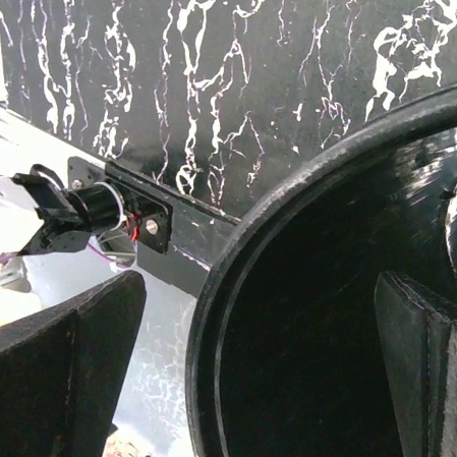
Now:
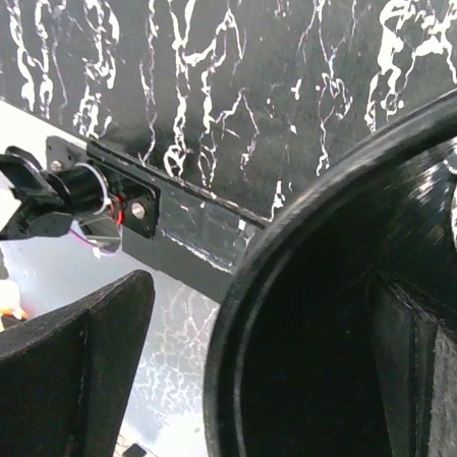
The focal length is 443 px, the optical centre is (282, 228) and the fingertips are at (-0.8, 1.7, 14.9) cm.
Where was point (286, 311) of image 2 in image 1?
[262, 310]
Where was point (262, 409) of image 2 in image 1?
[241, 404]
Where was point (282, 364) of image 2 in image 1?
[261, 359]
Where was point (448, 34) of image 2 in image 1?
[437, 59]
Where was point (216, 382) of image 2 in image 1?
[195, 373]
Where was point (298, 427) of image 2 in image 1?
[280, 424]
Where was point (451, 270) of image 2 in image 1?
[447, 283]
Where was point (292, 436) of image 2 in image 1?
[274, 431]
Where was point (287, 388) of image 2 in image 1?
[267, 381]
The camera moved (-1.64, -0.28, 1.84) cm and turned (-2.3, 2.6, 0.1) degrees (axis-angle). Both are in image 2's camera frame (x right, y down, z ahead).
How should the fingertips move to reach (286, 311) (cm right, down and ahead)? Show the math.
Match in image 1: (262, 310)
Lens distortion: small
With the camera's turn undone = (262, 310) rotated by (2.3, -2.6, -0.1) degrees = (242, 292)
Parallax in x = 242 - 286 = -44 px
Pixels from centre = 242 - 282 = -40 px
Depth = (focal length · move right - pixels from centre · move ahead) / parallax = (443 · (-1.64) - (-40) · 1.84) / (-44) = (-726.52 - (-73.6)) / (-44) = -652.92 / (-44) = 14.8 cm
Right of the camera = (x - centre x) · depth / focal length = (286 - 282) · 14.8 / 443 = 0.1 cm
Down from the camera = (y - centre y) · depth / focal length = (311 - 228) · 14.8 / 443 = 2.8 cm
From the fingertips = (right, down, depth) - fingertips = (0.1, 2.8, 14.8) - (-0.8, 1.7, 14.9) = (0.9, 1.1, -0.1) cm
Is that point where the fingertips would close? yes
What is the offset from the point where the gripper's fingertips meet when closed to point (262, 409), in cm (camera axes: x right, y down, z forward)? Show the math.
Match in image 1: (241, 404)
Lens distortion: small
With the camera's turn undone = (241, 404) rotated by (2.3, -2.6, -0.1) degrees = (222, 385)
Parallax in x = 222 - 262 = -40 px
Pixels from centre = 222 - 282 = -60 px
Depth = (focal length · move right - pixels from centre · move ahead) / parallax = (443 · (-1.64) - (-60) · 1.84) / (-40) = (-726.52 - (-110.4)) / (-40) = -616.12 / (-40) = 15.4 cm
Right of the camera = (x - centre x) · depth / focal length = (262 - 282) · 15.4 / 443 = -0.7 cm
Down from the camera = (y - centre y) · depth / focal length = (409 - 228) · 15.4 / 443 = 6.3 cm
From the fingertips = (right, down, depth) - fingertips = (-0.7, 6.3, 15.4) - (-0.8, 1.7, 14.9) = (0.1, 4.6, 0.5) cm
Is that point where the fingertips would close? no
